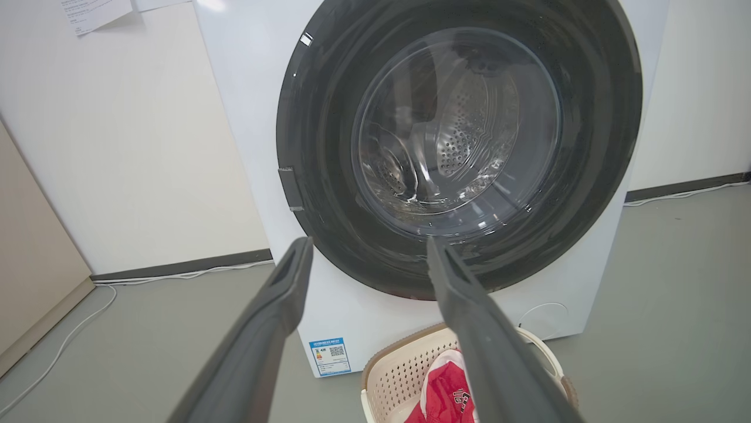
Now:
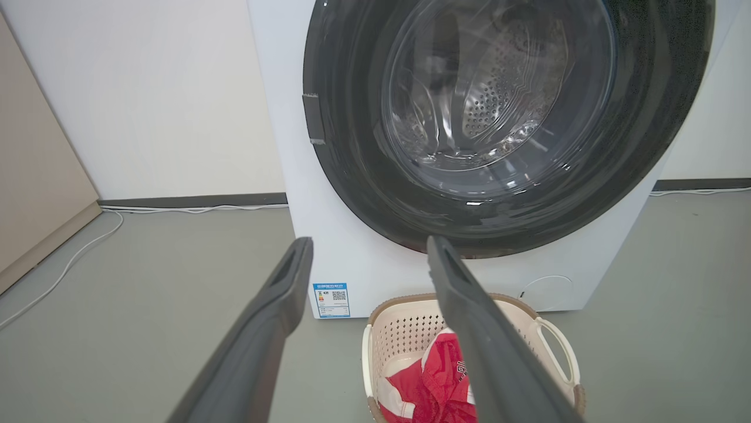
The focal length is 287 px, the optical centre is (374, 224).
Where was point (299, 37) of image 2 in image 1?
[270, 115]
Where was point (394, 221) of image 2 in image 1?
[380, 270]
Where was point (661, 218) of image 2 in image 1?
[645, 227]
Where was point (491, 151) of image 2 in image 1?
[463, 193]
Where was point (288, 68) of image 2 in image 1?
[263, 142]
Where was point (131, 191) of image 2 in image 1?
[122, 263]
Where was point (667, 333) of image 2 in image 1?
[673, 345]
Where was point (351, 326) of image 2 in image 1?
[352, 381]
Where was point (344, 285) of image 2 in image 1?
[340, 340]
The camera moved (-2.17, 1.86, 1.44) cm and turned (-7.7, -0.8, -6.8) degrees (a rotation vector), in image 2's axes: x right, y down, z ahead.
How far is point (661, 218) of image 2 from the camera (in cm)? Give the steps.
In image 1: (645, 227)
Lens distortion: too large to triangulate
Depth by eye ≈ 100.2 cm
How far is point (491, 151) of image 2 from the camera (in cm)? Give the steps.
In image 1: (463, 193)
Lens distortion: small
Without the rotation = (463, 193) rotated by (7.7, 0.8, 6.8) degrees = (475, 164)
Shift in x = 475 - 491 = -16 px
Pixels from centre = 475 - 374 = 101 px
Depth = (focal length · move right - pixels from centre · move ahead) / shift = (287 · (-2.17) - 101 · 1.44) / (-16) = (-622.79 - 145.44) / (-16) = -768.23 / (-16) = 48.0 cm
